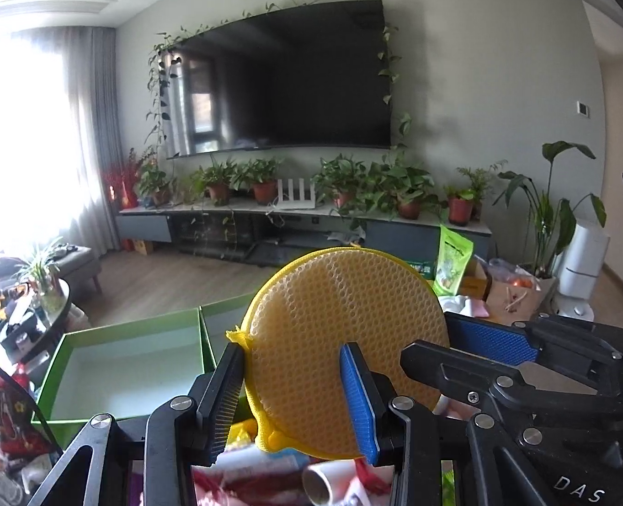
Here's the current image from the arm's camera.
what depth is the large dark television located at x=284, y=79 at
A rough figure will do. Roughly 1.4 meters from the viewpoint.
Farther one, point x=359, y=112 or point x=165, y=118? Point x=165, y=118 is deeper.
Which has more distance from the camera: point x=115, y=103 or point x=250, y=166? Point x=115, y=103 is farther.
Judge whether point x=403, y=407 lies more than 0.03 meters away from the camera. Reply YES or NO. YES.
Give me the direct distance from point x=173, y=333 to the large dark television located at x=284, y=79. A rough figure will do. ~1.6 meters
